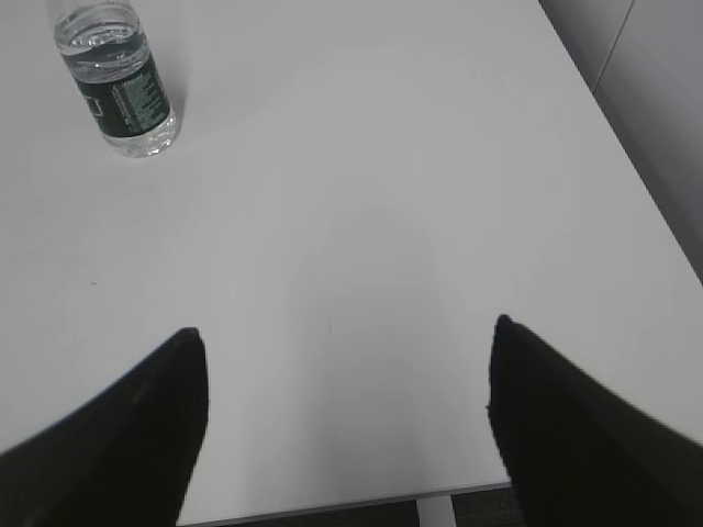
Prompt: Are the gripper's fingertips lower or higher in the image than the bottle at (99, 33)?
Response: lower

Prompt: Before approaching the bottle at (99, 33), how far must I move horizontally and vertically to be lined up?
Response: left by 16.6 centimetres and up by 5.0 centimetres

